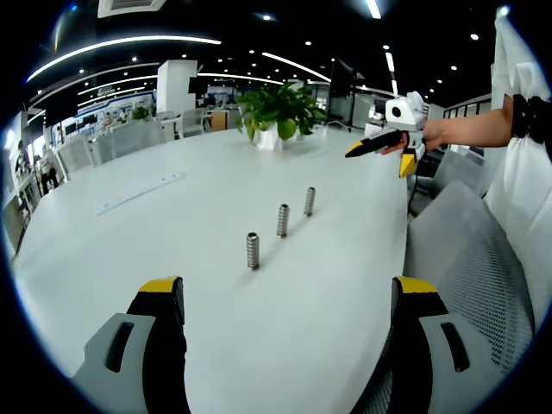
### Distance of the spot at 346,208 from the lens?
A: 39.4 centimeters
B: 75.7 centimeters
A: 39.4 centimeters

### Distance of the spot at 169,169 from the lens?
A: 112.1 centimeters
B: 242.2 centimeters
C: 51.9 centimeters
C: 51.9 centimeters

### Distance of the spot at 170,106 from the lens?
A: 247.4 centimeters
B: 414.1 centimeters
B: 414.1 centimeters

